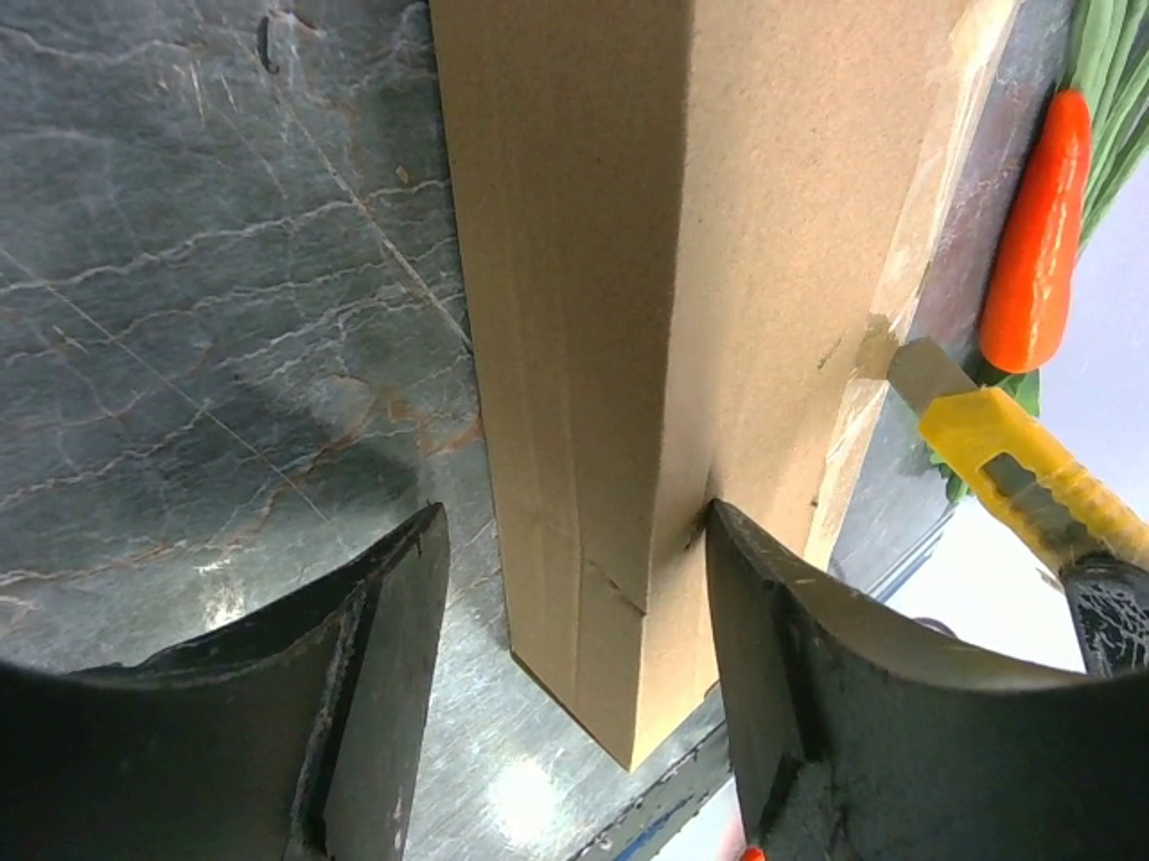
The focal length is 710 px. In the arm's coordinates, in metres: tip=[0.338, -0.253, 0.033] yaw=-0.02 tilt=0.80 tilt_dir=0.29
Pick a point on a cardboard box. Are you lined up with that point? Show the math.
Cardboard box: pixel (704, 187)
Where the gripper would land if lowered straight down: (574, 524)
Error right in the image ≈ 0.000 m
Error up in the image ≈ 0.077 m
Image right, in the arm's axes = (cos(yaw), sin(yaw)) = (cos(-0.02), sin(-0.02)) = (1.000, -0.020)
Image up, in the arm's axes = (-sin(yaw), cos(yaw)) = (0.020, 1.000)
Move = error right * image right + error up * image up = 0.000 * (1.000, -0.020) + 0.077 * (0.020, 1.000) = (0.002, 0.077) m
New position = tip + move = (0.338, -0.253) + (0.002, 0.077) = (0.340, -0.176) m
Distance to move = sqrt(0.002^2 + 0.077^2) = 0.077 m
Lined up (within 0.02 m)? 0.077 >= 0.02, so no
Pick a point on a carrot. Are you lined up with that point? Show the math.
Carrot: pixel (1027, 304)
Where the gripper would land if lowered straight down: (574, 524)
Error right in the image ≈ 0.344 m
Error up in the image ≈ -0.071 m (measured in the arm's xy plane; from this camera angle, the point appears above the landing spot)
Image right, in the arm's axes = (cos(yaw), sin(yaw)) = (cos(-0.02), sin(-0.02)) = (1.000, -0.020)
Image up, in the arm's axes = (-sin(yaw), cos(yaw)) = (0.020, 1.000)
Move = error right * image right + error up * image up = 0.344 * (1.000, -0.020) + (-0.071) * (0.020, 1.000) = (0.343, -0.078) m
New position = tip + move = (0.338, -0.253) + (0.343, -0.078) = (0.681, -0.331) m
Distance to move = sqrt(0.343^2 + (-0.078)^2) = 0.352 m
Lined up (within 0.02 m)? 0.352 >= 0.02, so no
